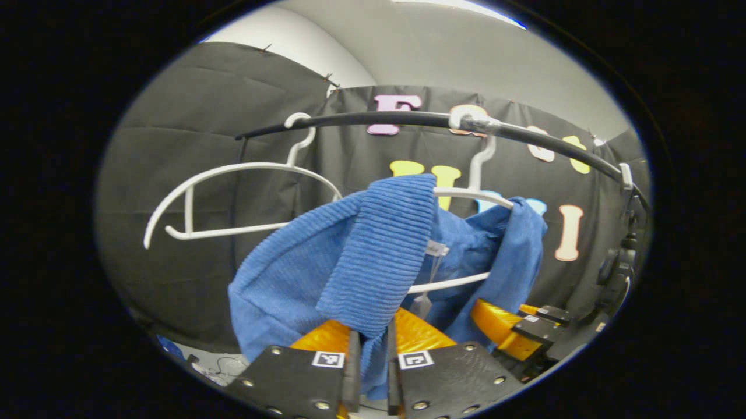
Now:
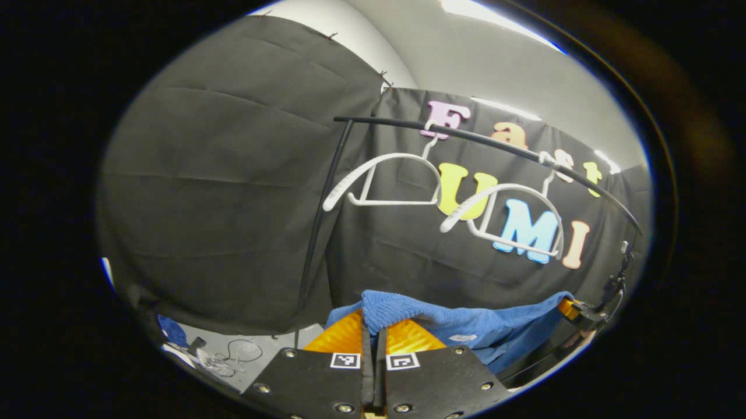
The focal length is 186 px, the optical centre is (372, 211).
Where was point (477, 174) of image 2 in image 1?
[434, 168]
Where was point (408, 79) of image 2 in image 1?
[365, 77]
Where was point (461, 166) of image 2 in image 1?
[415, 161]
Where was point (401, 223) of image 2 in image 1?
hidden
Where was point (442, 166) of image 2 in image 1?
[393, 165]
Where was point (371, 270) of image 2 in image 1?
hidden
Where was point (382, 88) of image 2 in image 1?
[329, 91]
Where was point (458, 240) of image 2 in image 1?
hidden
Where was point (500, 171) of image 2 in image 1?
[463, 160]
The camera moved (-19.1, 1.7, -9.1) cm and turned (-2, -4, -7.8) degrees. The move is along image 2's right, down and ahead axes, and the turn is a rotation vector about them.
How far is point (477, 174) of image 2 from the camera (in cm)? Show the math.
Same point in image 1: (434, 168)
Lens distortion: too large to triangulate
Depth by eye ≈ 89.3 cm
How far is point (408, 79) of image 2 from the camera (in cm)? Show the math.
Same point in image 1: (365, 77)
Lens distortion: too large to triangulate
Depth by eye ≈ 238.6 cm
